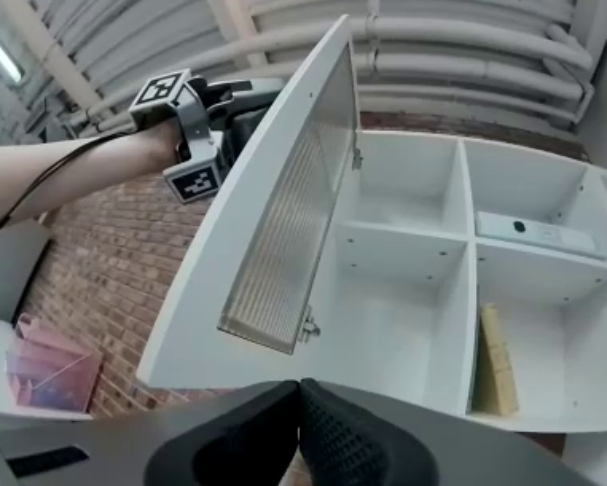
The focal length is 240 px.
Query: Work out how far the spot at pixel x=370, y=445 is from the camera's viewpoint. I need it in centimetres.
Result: 6.0 centimetres.
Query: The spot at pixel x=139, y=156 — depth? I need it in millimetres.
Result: 234 millimetres.
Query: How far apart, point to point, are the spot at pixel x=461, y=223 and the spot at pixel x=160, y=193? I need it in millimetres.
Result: 1505 millimetres.
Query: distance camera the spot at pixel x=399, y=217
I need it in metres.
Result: 0.763 metres.
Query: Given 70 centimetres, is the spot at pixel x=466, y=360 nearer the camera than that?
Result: Yep.
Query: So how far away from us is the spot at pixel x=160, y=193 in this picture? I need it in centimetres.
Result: 132.9 centimetres.
